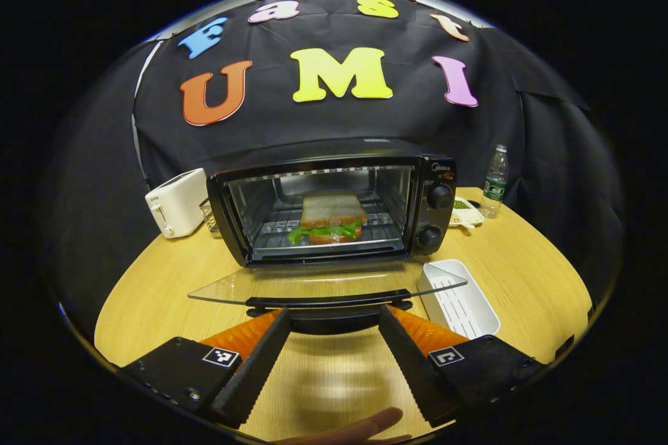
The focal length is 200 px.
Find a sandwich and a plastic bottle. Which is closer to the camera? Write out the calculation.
Sandwich: at (332, 215), depth: about 27.8 cm
Plastic bottle: at (495, 186), depth: about 34.4 cm
Depths: 27.8 < 34.4
Answer: sandwich
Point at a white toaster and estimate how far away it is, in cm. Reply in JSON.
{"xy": [175, 198], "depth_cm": 35.5}
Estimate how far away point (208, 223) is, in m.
0.390
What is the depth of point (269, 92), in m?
0.479
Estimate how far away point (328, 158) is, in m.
0.207
